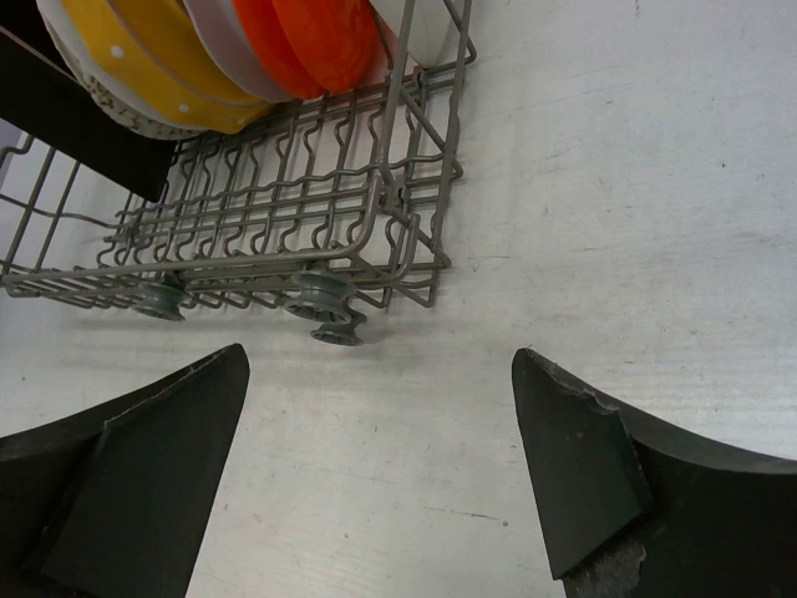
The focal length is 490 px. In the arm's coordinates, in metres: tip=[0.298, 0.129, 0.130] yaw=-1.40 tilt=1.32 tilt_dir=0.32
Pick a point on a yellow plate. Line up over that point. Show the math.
Yellow plate: pixel (115, 50)
Going straight down, the gripper lands at: (504, 418)
Offset right in the image ≈ -0.171 m
Offset up in the image ≈ 0.206 m
Image right, in the arm's axes = (cos(yaw), sin(yaw)) = (cos(-1.40), sin(-1.40)) = (0.170, -0.985)
Image up, in the arm's axes = (-sin(yaw), cos(yaw)) = (0.985, 0.170)
Move = offset right * image right + offset up * image up = -0.171 * (0.170, -0.985) + 0.206 * (0.985, 0.170) = (0.174, 0.203) m
Goal = tip + move = (0.298, 0.129) + (0.174, 0.203) = (0.472, 0.332) m
Length of the move = sqrt(0.174^2 + 0.203^2) = 0.267 m
Lined up before the move (within 0.02 m)? 0.267 >= 0.02, so no
